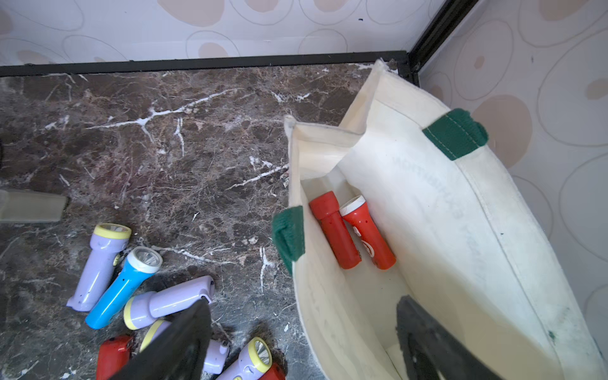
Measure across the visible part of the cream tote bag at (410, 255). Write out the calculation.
Physical size ≈ 20.0 cm
Edges: (297, 306), (526, 204)
Size in pixels = sqrt((526 - 297)^2 + (306 - 204)^2) = 251 px
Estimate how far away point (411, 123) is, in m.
0.21
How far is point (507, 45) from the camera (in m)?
0.29
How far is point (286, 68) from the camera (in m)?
0.42
